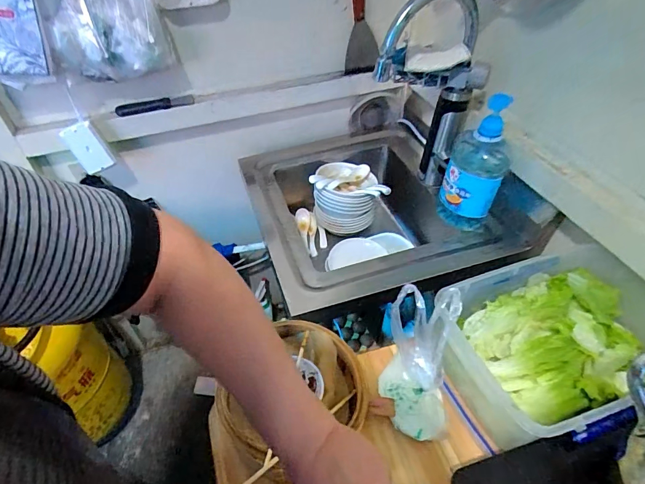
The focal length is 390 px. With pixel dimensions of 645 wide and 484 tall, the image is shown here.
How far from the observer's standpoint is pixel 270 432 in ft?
1.050

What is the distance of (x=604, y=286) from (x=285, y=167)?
27.52 inches

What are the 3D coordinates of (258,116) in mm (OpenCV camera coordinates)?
(-169, -326, 1008)

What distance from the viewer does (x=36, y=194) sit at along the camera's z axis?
201mm

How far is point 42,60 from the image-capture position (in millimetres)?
600

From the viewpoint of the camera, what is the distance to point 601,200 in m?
0.663

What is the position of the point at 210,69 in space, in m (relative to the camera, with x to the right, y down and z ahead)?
(-0.280, -0.432, 0.957)

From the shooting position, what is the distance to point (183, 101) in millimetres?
855

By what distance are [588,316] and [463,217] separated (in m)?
0.268

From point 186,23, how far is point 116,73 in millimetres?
176

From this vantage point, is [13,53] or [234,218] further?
[234,218]

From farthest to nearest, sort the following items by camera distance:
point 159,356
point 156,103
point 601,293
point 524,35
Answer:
1. point 159,356
2. point 156,103
3. point 524,35
4. point 601,293

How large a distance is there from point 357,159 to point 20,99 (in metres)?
0.788

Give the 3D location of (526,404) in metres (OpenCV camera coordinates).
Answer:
(0.264, 0.212, 0.535)

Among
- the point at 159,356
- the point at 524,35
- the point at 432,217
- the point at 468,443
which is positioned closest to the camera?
the point at 468,443

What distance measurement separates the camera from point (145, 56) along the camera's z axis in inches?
27.17

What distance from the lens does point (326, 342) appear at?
1.866 ft

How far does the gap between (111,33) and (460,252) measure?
0.728m

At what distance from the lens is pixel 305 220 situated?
1101 mm

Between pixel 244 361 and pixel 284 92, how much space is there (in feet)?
2.771

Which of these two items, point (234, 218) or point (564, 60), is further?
point (234, 218)

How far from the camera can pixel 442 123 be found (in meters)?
0.830

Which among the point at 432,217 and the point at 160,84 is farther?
the point at 432,217
